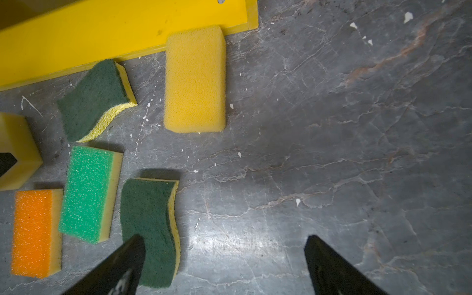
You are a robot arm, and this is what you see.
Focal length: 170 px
1. To drag the dark green sponge at x=148, y=196 toward the middle of the image, which side of it do you hold, left or right?
Right
2. To widen the gap between the yellow sponge at x=195, y=51 and the bright green sponge at x=95, y=164 by nudging only the bright green sponge at x=95, y=164, which side of the bright green sponge at x=95, y=164 do you touch, right or left, in the camera's view?
Right
3. If this photo were mirrored side-to-side, on which side of centre would the bright green sponge at x=95, y=164 be: left or right?
Right
4. Suppose the image is cut in two down the middle and only the left piece is saved. Is the dark green sponge at x=148, y=196 in the saved piece?
Yes
5. If the orange sponge at x=36, y=250 is dragged toward the yellow sponge at x=195, y=51, which side of the orange sponge at x=36, y=250 trails, right or left?
Left
6. If y grows downward from the top of the photo, does the yellow sponge at x=195, y=51 have a bigger y than the dark green sponge at x=148, y=196?
No
